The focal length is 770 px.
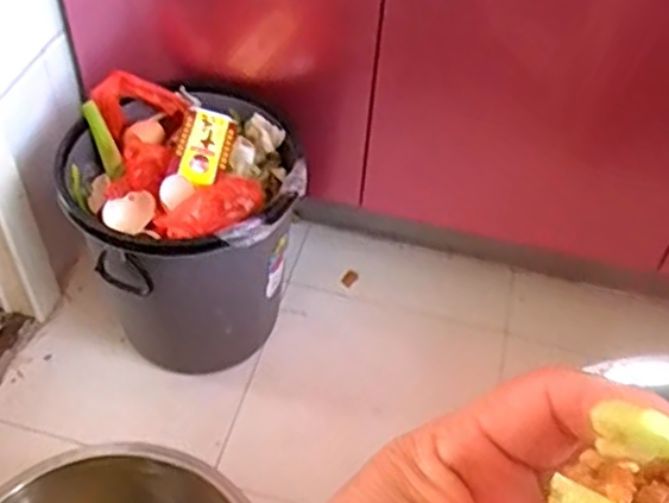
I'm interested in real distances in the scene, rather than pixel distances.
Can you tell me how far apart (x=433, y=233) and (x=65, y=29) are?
56.2cm

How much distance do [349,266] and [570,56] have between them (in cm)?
51.4

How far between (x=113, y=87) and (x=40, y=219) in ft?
0.78

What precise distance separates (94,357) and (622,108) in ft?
2.94

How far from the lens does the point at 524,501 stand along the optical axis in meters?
0.19

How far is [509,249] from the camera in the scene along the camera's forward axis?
3.680 ft

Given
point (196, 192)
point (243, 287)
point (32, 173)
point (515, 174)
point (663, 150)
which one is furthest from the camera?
point (515, 174)

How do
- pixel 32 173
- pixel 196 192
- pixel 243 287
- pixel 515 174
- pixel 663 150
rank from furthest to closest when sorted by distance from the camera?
pixel 515 174 → pixel 663 150 → pixel 32 173 → pixel 243 287 → pixel 196 192

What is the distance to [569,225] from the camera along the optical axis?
4.521ft

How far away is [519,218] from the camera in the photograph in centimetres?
143.3

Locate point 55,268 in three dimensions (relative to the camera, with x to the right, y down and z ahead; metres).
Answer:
(-0.384, 0.023, 1.049)

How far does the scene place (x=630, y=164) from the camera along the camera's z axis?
128.5cm

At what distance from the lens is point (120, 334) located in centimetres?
100.9

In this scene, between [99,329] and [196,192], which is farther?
[99,329]

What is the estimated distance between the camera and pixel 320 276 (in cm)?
110.2

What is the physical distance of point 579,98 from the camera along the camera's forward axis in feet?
4.18

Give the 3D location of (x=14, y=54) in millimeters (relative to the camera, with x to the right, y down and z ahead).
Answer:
(-359, -222, 853)

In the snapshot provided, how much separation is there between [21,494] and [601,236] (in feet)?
3.30

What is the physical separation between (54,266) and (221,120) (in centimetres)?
34.0

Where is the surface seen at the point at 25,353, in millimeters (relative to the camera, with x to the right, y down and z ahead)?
(-400, 132, 989)

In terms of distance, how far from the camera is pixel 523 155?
139.2 centimetres

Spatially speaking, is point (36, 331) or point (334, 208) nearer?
point (36, 331)

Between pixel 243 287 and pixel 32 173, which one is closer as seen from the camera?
pixel 243 287
